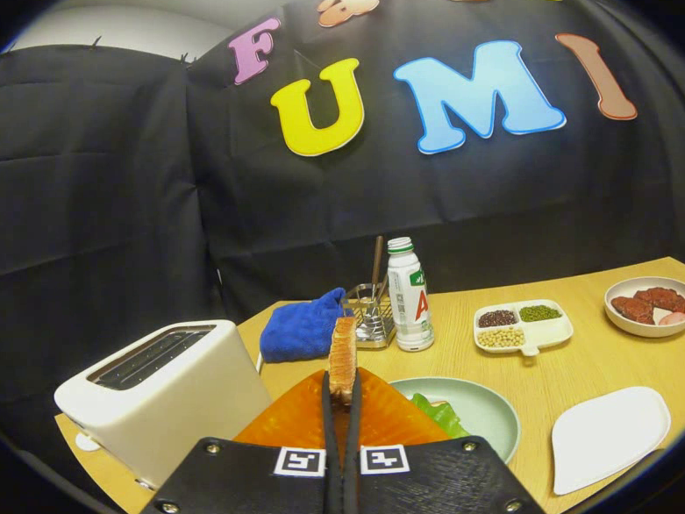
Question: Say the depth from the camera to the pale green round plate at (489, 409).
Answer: Close to 0.241m.

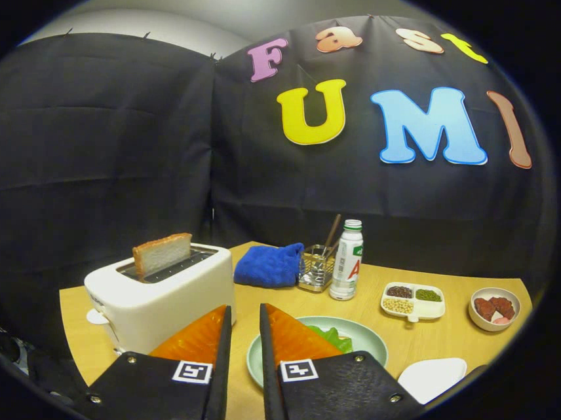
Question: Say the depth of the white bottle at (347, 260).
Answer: Close to 0.440m.

